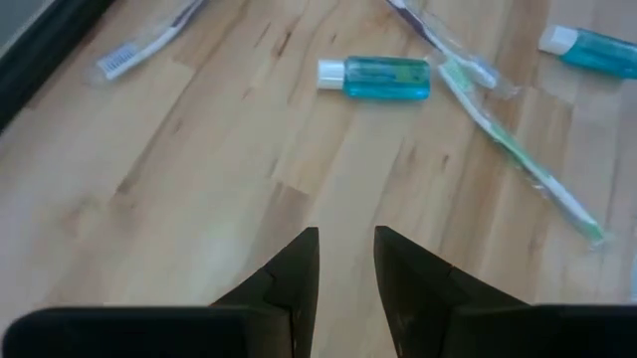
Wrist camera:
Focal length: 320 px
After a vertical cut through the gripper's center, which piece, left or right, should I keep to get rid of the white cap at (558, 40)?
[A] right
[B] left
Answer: [B]
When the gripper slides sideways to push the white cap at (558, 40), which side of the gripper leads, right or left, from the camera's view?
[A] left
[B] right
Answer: [B]
